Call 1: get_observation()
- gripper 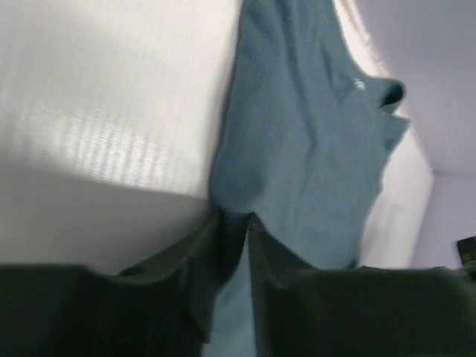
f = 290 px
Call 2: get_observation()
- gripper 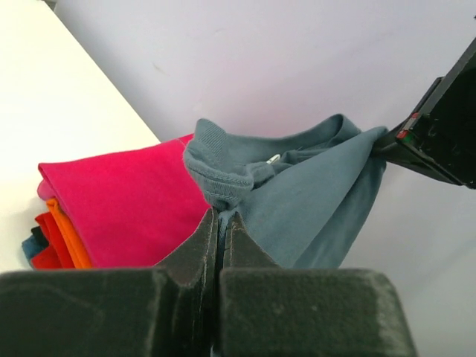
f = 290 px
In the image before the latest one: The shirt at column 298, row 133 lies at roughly one hundred seventy-nine millimetres from the camera.
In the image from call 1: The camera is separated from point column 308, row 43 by one hundred seventy-two millimetres.
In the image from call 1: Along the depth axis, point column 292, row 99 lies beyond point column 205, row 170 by thirty-five millimetres.
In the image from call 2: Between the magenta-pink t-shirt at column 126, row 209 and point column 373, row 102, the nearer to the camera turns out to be the magenta-pink t-shirt at column 126, row 209.
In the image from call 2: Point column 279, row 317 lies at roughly thirty-one millimetres from the camera.
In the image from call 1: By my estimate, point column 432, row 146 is five hundred six millimetres from the camera.
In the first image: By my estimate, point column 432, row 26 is two hundred thirty-one millimetres from the camera.
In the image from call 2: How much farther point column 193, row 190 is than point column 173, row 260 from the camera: two hundred sixty-one millimetres.
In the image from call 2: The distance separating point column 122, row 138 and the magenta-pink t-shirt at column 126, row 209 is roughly two hundred nineteen millimetres.
